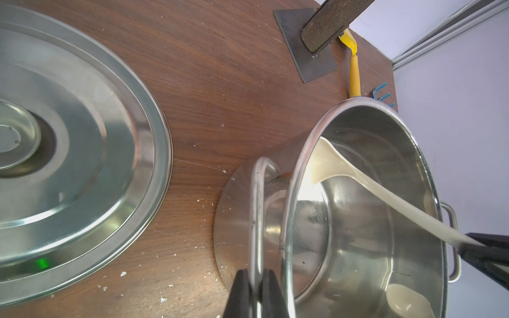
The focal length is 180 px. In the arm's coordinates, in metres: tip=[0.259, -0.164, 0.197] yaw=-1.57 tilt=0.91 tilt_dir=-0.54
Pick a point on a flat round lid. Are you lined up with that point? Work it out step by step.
Flat round lid: pixel (83, 164)
Going straight down, the gripper lands at: (182, 240)
Error right in the picture ≈ -0.111 m
Error up in the picture ≈ 0.077 m
Picture right, in the arm's axes = (cos(yaw), sin(yaw)) = (cos(-1.57), sin(-1.57)) = (0.001, -1.000)
Picture up, in the arm's axes = (-sin(yaw), cos(yaw)) = (1.000, 0.001)
Move = error right · picture right + error up · picture up = -0.111 · (0.001, -1.000) + 0.077 · (1.000, 0.001) = (0.077, 0.111) m
Target = tip + move = (0.259, -0.164) + (0.077, 0.111) = (0.336, -0.053) m
Distance to move = √(0.077² + 0.111²) = 0.135 m
Lined up (within 0.02 m)? 0.135 ≥ 0.02, so no
